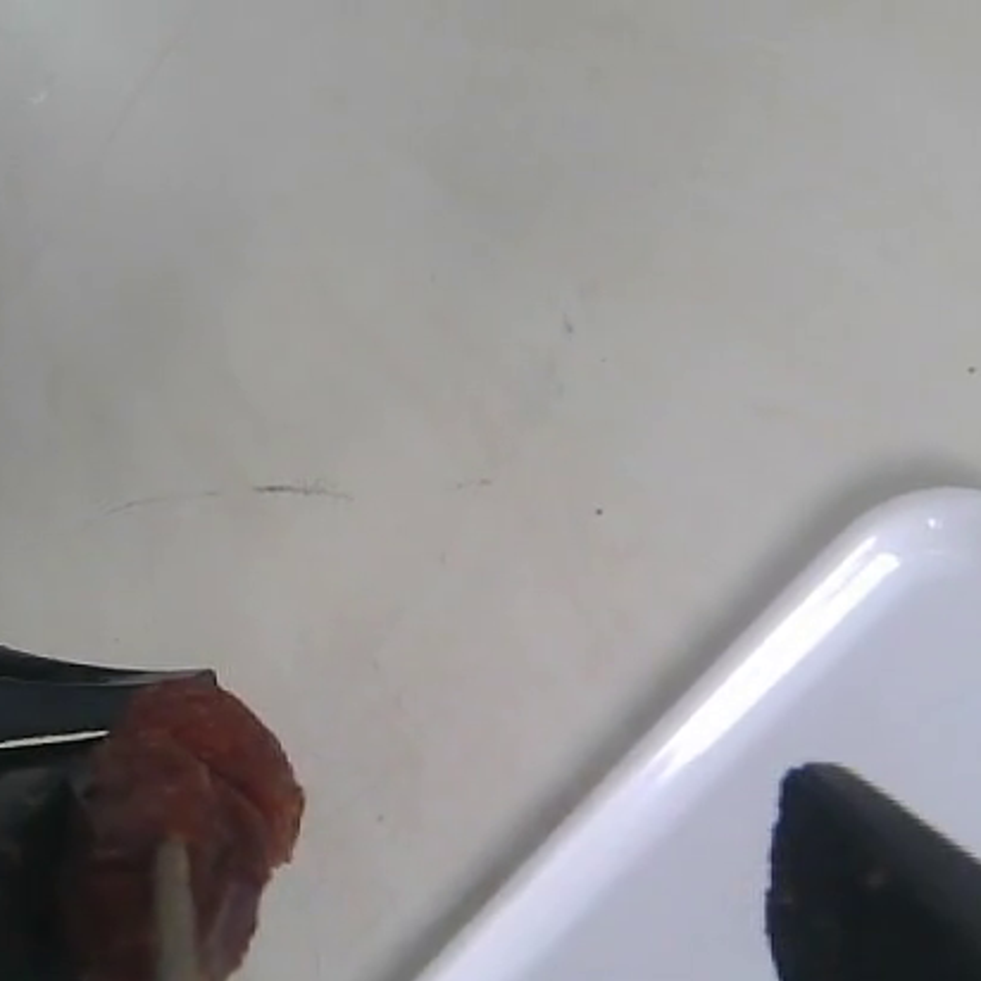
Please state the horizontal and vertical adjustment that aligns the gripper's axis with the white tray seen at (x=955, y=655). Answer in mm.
Right by 126 mm, then down by 52 mm
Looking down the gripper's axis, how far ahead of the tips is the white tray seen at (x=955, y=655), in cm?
14.7 cm
